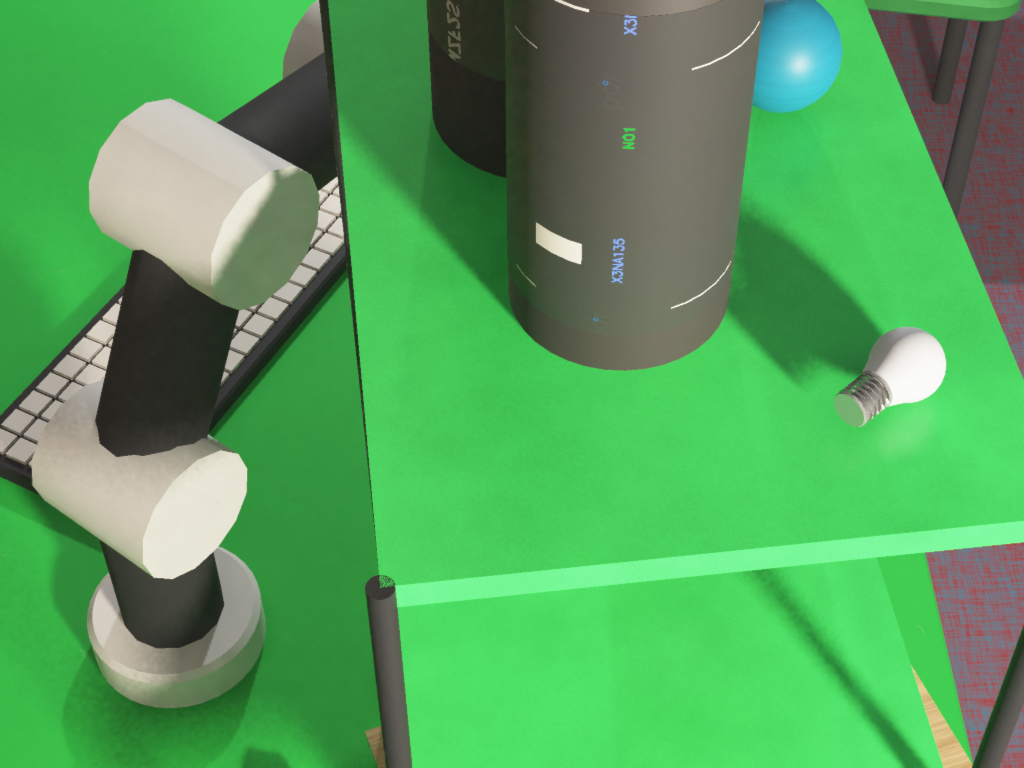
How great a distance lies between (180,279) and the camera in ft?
3.01

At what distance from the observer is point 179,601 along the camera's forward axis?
1.04m

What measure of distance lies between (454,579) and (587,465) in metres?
0.05

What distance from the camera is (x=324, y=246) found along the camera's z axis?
1.33m

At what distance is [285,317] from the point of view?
128.7 cm

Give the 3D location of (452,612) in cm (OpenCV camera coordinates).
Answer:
(-2.3, 8.8, 68.9)

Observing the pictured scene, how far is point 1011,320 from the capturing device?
238.2 cm

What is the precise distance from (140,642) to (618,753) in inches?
19.83

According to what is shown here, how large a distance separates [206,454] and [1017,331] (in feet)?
5.37

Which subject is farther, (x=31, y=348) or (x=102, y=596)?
(x=31, y=348)

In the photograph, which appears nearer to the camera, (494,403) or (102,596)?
(494,403)

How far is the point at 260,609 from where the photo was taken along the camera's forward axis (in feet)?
3.60

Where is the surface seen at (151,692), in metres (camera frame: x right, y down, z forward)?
(-0.215, 0.184, 1.071)

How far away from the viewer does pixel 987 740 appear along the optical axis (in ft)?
1.90

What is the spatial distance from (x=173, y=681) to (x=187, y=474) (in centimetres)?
16.8

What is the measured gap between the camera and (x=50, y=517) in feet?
3.89

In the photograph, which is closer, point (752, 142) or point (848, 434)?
point (848, 434)
